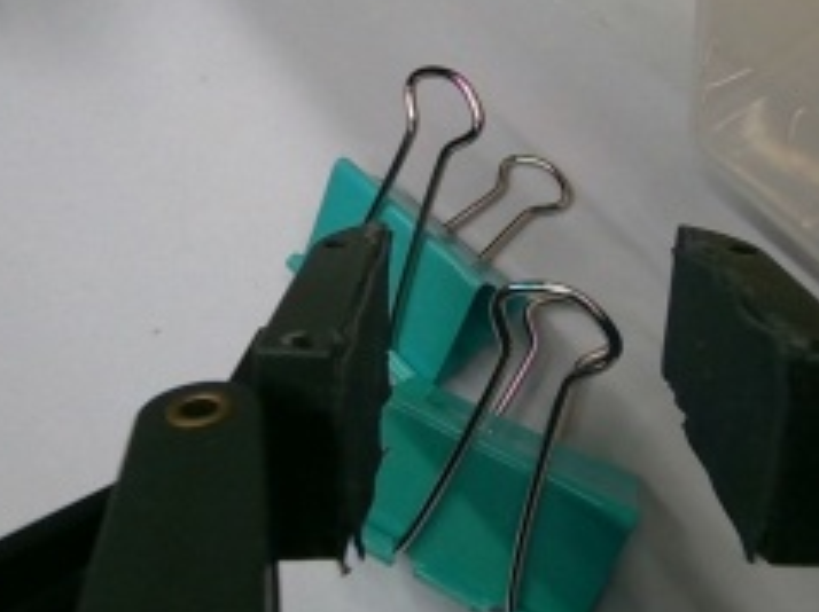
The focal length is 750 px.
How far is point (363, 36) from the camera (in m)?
0.197
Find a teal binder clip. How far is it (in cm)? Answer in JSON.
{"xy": [504, 510], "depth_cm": 11.1}
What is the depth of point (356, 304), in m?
0.078
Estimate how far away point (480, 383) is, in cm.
13.9
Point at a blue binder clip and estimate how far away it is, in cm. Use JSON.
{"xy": [445, 280], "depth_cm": 13.0}
